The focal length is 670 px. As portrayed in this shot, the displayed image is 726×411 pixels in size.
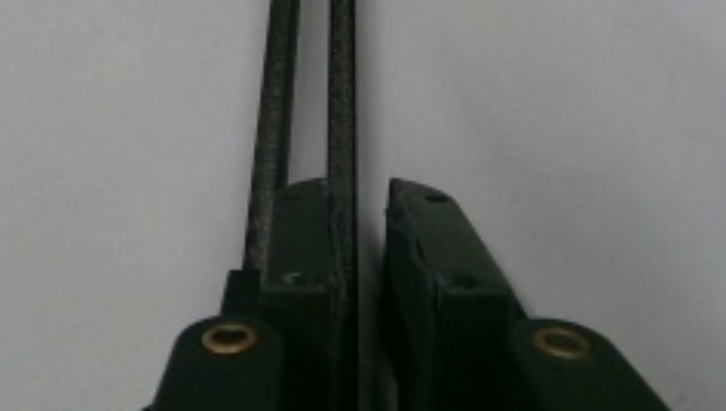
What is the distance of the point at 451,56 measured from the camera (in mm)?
130

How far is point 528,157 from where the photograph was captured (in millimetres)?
123

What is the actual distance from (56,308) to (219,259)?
0.029m

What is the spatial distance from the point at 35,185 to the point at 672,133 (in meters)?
0.117

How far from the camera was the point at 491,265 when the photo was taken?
2.96 inches

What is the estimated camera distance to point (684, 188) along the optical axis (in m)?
0.122

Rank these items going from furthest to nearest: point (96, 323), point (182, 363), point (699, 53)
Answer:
1. point (699, 53)
2. point (96, 323)
3. point (182, 363)

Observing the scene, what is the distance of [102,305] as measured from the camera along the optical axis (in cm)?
11.1

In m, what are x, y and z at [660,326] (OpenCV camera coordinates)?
(0.047, 0.019, 0.113)

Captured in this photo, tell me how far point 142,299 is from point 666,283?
8.7cm

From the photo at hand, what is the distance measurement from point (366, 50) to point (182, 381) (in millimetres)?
86

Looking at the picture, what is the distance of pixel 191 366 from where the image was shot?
6.2 cm

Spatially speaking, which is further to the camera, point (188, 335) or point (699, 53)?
point (699, 53)

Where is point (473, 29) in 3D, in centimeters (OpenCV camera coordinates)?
(2.1, -3.5, 13.3)

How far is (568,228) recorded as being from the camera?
0.389 ft

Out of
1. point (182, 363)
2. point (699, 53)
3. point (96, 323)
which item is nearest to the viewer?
point (182, 363)

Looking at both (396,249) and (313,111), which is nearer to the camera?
(396,249)

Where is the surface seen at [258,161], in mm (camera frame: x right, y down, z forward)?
(-17, -7, 109)

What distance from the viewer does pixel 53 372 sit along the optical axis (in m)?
0.106

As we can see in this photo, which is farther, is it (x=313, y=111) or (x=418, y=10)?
(x=418, y=10)

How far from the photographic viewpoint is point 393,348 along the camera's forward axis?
8.4 cm

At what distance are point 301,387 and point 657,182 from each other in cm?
8.0
